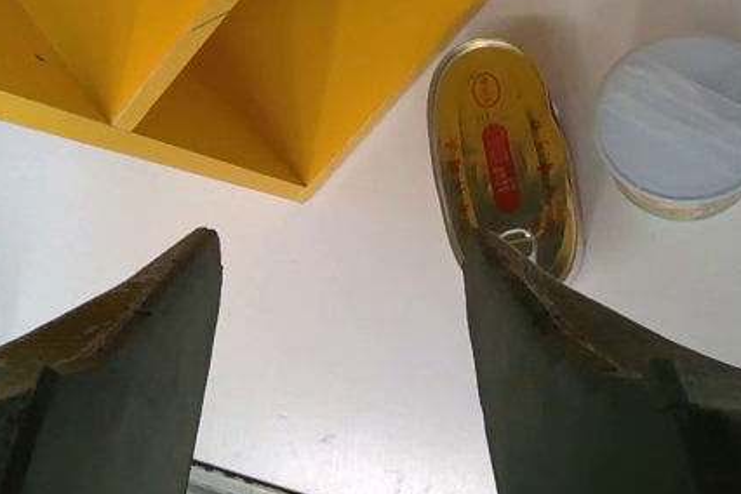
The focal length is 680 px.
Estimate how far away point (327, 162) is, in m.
0.445
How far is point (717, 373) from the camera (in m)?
0.075
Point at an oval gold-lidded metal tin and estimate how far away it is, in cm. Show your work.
Position in the image: (503, 166)
Opposite edges: (436, 171), (568, 152)
Apparent span = √((568 - 436)² + (171 - 152)²) = 133 px
Real span ≈ 7.2 cm
Depth = focal length · real span / apparent span = 680 · 7.2 / 133 = 36.8 cm
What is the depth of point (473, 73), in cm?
38.3
